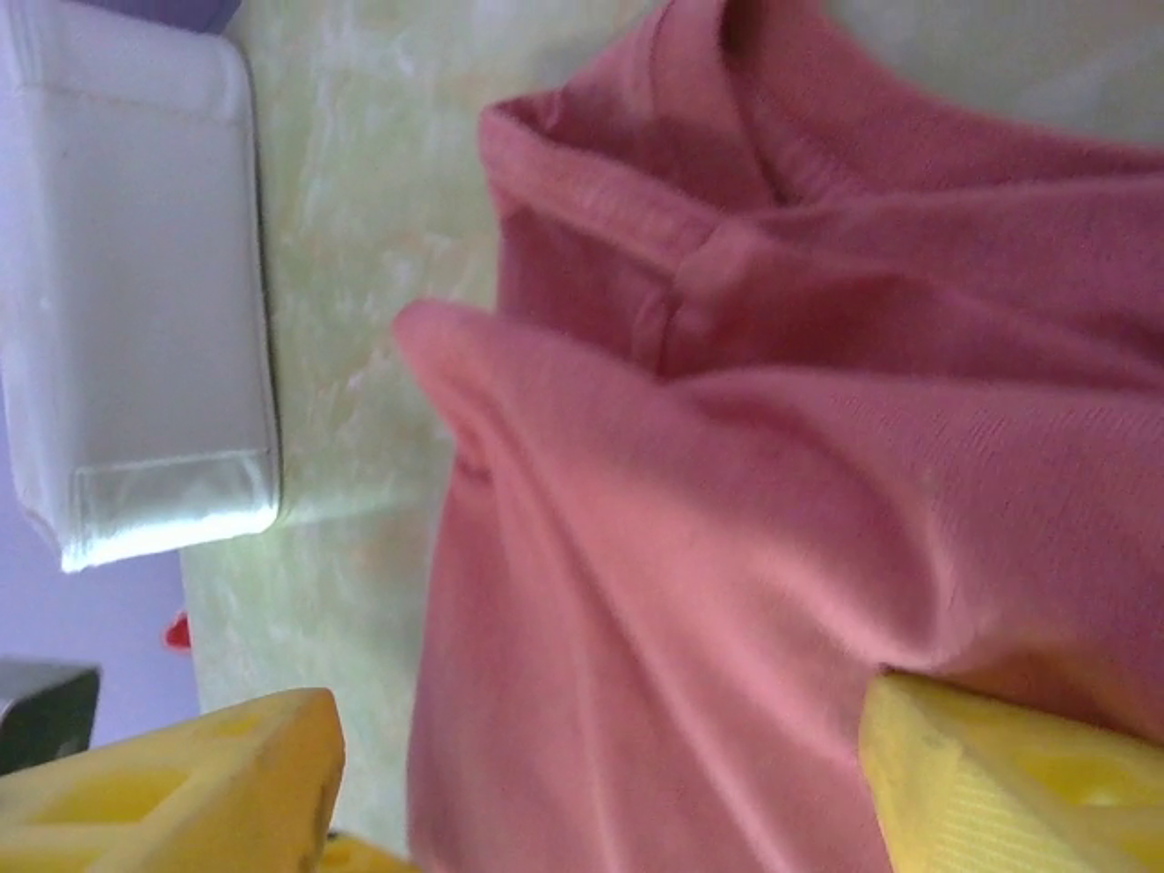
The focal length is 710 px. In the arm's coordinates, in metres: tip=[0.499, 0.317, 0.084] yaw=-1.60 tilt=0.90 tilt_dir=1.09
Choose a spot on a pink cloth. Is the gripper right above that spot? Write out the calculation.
Pink cloth: at (802, 408)
Where the gripper would land: (738, 654)
Offset right in the picture ≈ 0.008 m
Offset up in the picture ≈ 0.039 m
Picture right, in the arm's axes = (cos(yaw), sin(yaw)) = (cos(-1.60), sin(-1.60)) = (-0.029, -1.000)
Picture up, in the arm's axes = (-sin(yaw), cos(yaw)) = (1.000, -0.029)
Move = offset right × picture right + offset up × picture up = 0.008 × (-0.029, -1.000) + 0.039 × (1.000, -0.029) = (0.039, -0.009) m
Goal = tip + move = (0.499, 0.317) + (0.039, -0.009) = (0.538, 0.308) m
Distance to move = √(0.039² + (-0.009)²) = 0.040 m
Lined up (within 0.02 m)? 0.040 ≥ 0.02, so no
